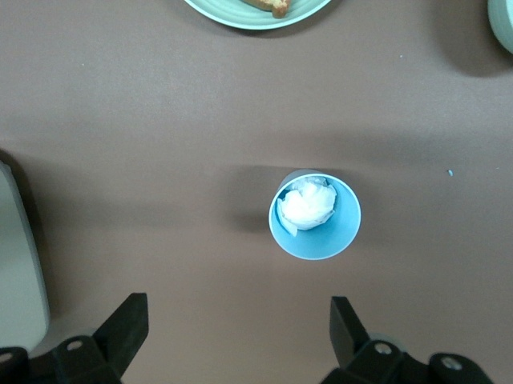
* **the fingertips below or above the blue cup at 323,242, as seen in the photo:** below
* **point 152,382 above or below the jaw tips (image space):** below
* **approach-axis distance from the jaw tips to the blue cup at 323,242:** 13 cm
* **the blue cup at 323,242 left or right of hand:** right
